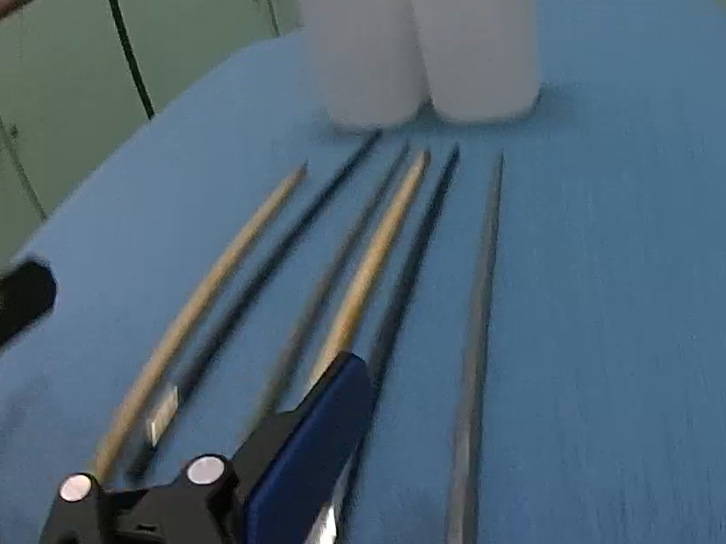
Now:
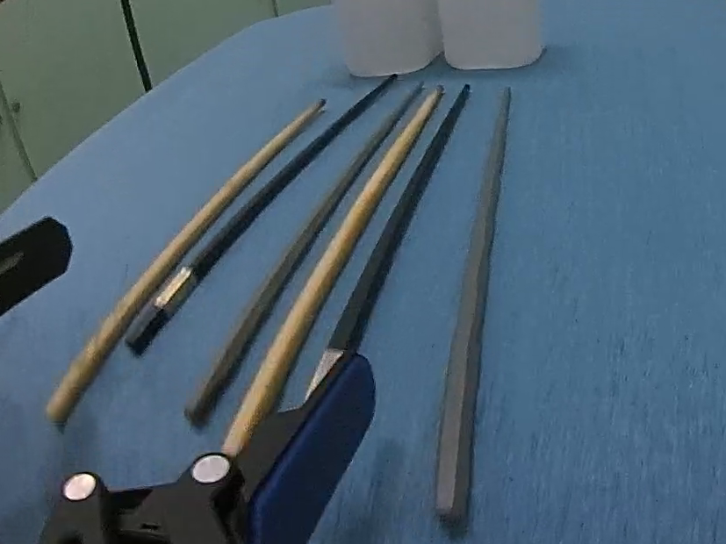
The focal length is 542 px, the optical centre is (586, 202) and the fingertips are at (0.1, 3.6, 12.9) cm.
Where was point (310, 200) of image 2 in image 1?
[298, 295]
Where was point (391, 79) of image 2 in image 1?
[377, 136]
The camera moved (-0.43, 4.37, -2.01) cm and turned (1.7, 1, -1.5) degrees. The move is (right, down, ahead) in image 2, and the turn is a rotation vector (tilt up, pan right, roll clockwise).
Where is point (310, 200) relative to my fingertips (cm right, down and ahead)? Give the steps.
Match in image 1: (298, 295)
Lens distortion: too large to triangulate
Depth ~ 21.7 cm
Right of the camera ~ -12.2 cm
Down from the camera ~ -0.1 cm
Offset = (right, down, depth) - fingertips = (-12.2, -0.1, 21.7) - (0.1, 3.6, 12.9) = (-12.3, -3.7, 8.8) cm
Would the fingertips close on that exact spot? no
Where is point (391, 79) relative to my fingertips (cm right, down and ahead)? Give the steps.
Match in image 1: (377, 136)
Lens distortion: noticeable, but triangulation still works here
Without the rotation = (377, 136) rotated by (-1.7, -1, 1.5) degrees = (368, 146)
Disparity in y = 146 - 79 = 67 px
Pixels from centre = 146 - 202 = -56 px
Depth = (focal length * move down - pixels from centre * move ahead) / disparity = (542 * 4.37 - (-56) * (-2.01)) / 67 = (2368.54 - 112.56) / 67 = 2255.98 / 67 = 33.7 cm
Right of the camera ~ -12.9 cm
Down from the camera ~ -8.2 cm
Offset = (right, down, depth) - fingertips = (-12.9, -8.2, 33.7) - (0.1, 3.6, 12.9) = (-13.0, -11.8, 20.8) cm
Would the fingertips close on that exact spot? no
